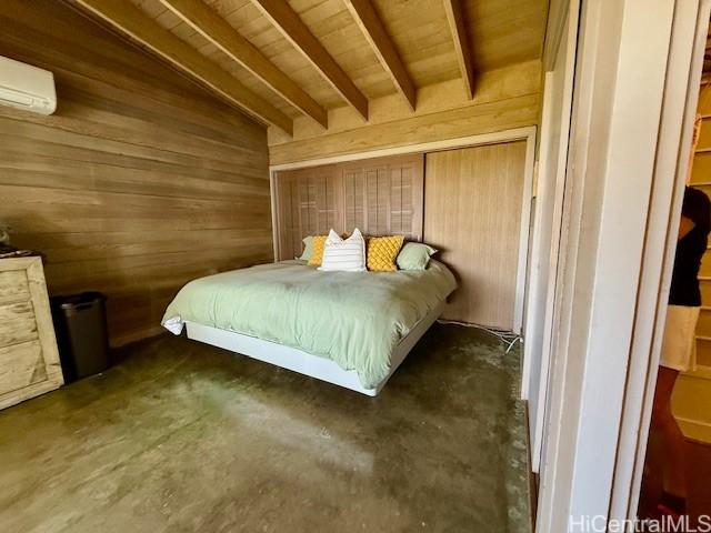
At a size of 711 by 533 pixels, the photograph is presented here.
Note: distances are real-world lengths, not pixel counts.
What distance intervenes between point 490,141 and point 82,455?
358 cm

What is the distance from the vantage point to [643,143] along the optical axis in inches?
19.7

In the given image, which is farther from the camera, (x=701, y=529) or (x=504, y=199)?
(x=504, y=199)

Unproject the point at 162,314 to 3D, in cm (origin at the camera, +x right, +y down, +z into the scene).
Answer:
(-200, 50, 293)

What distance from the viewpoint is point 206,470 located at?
51.4 inches

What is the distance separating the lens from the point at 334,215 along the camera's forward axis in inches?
142

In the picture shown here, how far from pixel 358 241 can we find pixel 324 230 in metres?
1.00

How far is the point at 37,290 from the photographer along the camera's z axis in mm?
1812

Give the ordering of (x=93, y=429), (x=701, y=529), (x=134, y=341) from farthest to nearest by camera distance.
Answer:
(x=134, y=341)
(x=93, y=429)
(x=701, y=529)

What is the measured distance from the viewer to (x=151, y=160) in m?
2.72

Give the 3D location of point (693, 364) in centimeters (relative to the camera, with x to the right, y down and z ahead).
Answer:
(121, 35, 101)

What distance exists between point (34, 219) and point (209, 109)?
1.91m

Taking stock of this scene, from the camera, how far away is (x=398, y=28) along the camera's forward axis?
6.97ft

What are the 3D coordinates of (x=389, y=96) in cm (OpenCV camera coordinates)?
(36, -181, 300)

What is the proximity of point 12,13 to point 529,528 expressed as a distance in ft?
13.4

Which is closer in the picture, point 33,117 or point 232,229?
point 33,117

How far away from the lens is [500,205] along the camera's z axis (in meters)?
2.74

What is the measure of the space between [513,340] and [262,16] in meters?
3.39

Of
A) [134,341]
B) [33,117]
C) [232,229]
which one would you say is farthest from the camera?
[232,229]

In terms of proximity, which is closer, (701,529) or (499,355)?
(701,529)

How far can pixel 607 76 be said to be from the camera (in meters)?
0.54

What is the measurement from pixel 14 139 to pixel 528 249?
4085mm

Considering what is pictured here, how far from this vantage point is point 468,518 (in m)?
1.09
